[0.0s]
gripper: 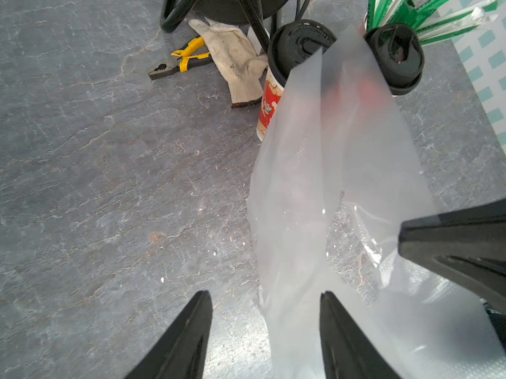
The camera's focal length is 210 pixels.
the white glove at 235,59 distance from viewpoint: 39.7 centimetres.
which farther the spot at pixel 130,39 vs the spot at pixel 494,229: The spot at pixel 130,39.
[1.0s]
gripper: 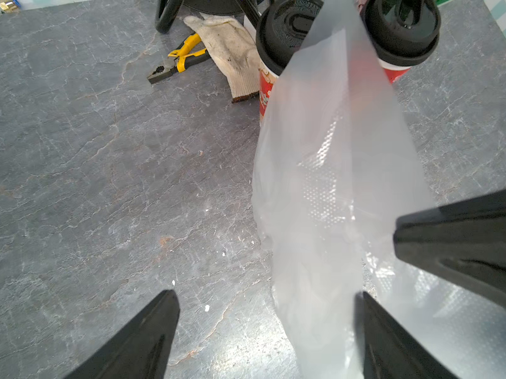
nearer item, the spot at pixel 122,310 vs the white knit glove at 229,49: The spot at pixel 122,310.
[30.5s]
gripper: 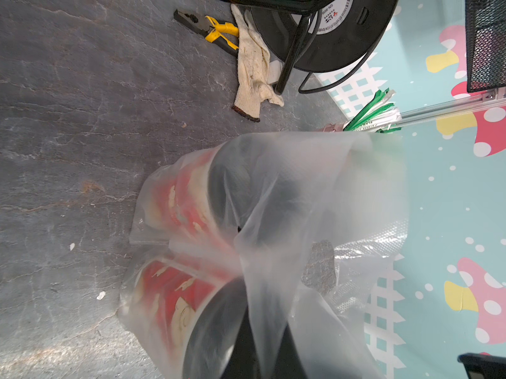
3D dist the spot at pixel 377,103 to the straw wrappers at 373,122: 4.1 centimetres.
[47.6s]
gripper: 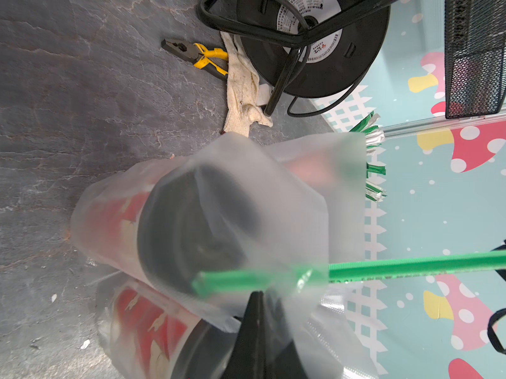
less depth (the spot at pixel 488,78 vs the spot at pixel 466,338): The spot at pixel 488,78.
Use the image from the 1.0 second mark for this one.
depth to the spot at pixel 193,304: 31.1 centimetres.
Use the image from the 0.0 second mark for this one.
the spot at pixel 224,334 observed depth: 31.2 centimetres.
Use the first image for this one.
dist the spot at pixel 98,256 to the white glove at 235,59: 37.9 centimetres.
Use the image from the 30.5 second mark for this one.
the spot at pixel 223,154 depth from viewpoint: 16.0 centimetres.
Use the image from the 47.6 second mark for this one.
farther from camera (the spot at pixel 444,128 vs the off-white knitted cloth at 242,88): The spot at pixel 444,128.
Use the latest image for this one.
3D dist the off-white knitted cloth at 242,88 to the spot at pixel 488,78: 51.5 centimetres.
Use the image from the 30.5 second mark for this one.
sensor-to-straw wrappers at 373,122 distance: 48.7 centimetres.
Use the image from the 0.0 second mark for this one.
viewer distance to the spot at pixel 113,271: 30.7 centimetres.
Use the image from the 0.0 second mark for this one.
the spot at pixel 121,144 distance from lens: 34.5 centimetres.
